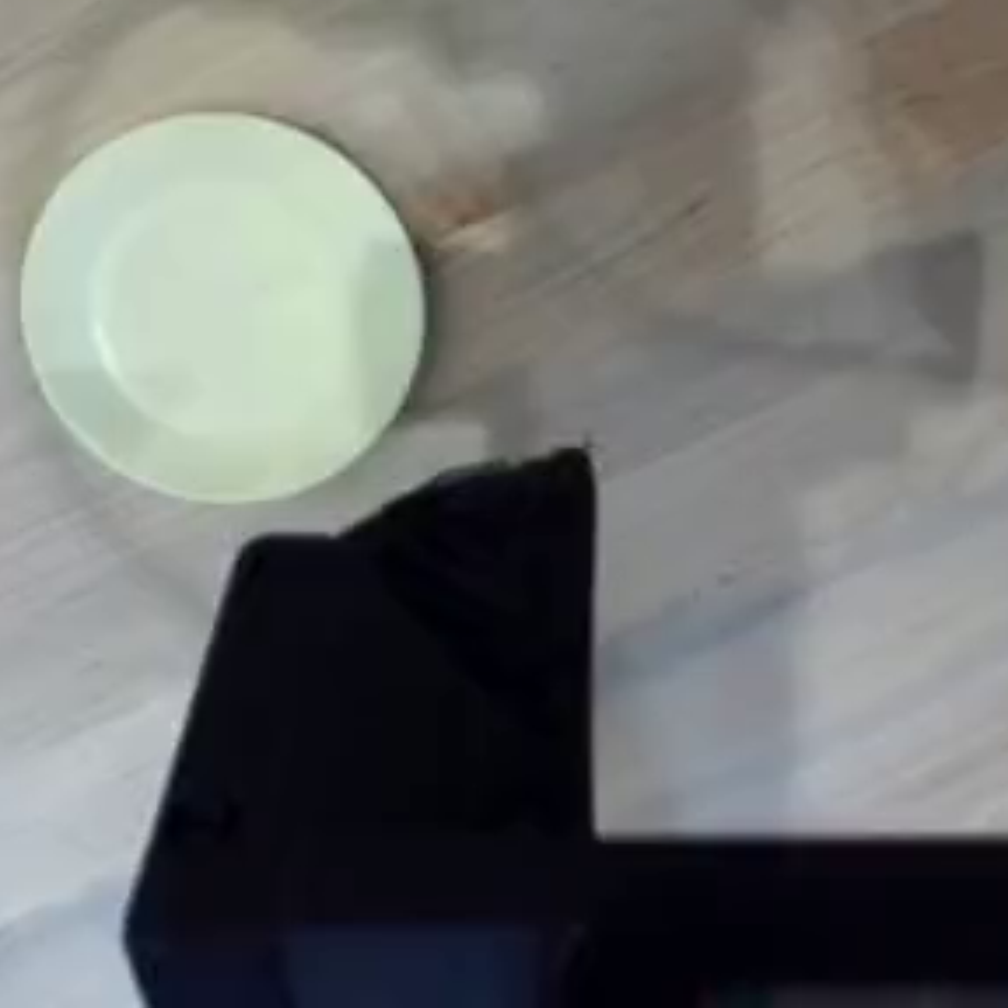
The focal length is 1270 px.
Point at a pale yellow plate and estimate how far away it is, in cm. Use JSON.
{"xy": [222, 267], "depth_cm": 37.4}
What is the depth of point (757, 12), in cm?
38.2
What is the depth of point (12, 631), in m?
0.395
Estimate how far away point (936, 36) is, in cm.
38.9
